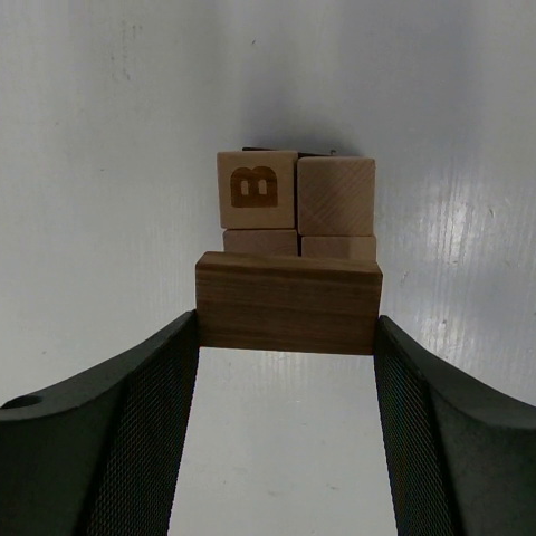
Do you know how far the fingertips are from the small dark brown block @ [287, 304]? Give it in inches. 0.4in
